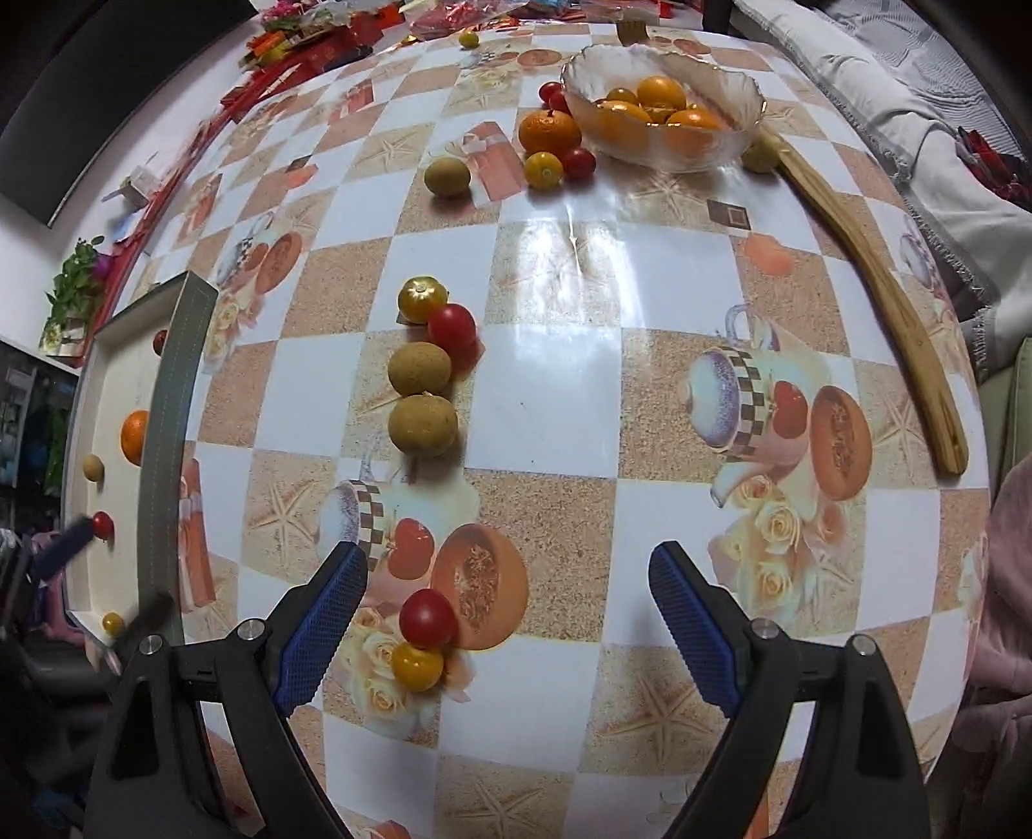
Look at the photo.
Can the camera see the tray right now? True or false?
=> true
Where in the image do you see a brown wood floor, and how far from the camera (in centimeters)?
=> can't see any brown wood floor
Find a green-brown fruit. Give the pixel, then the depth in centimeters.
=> 447,176, 19 cm
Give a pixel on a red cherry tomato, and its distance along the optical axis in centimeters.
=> 427,618, 14 cm
